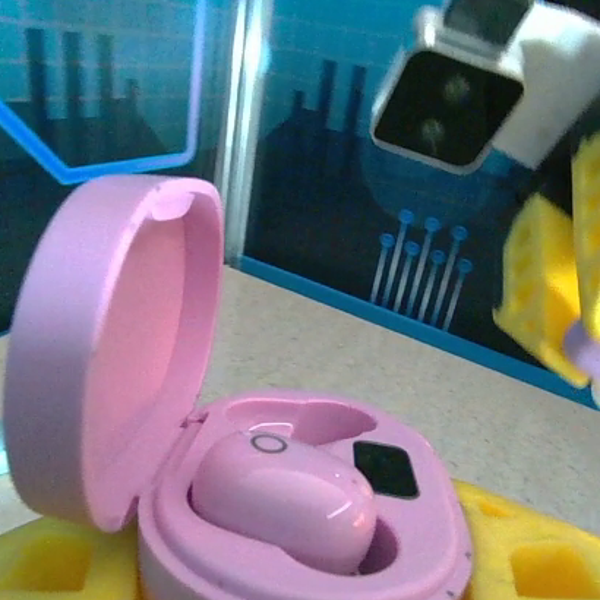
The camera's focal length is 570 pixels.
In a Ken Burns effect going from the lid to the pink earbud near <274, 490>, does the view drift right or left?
right
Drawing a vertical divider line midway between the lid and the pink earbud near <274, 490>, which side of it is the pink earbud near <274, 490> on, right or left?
right
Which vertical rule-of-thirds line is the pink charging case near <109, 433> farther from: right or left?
right
